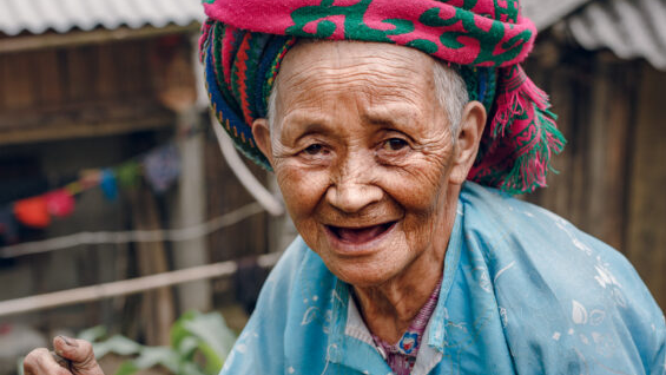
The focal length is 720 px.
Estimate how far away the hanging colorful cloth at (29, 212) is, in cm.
639.8
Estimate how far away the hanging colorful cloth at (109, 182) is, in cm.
644.7
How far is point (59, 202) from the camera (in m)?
6.44
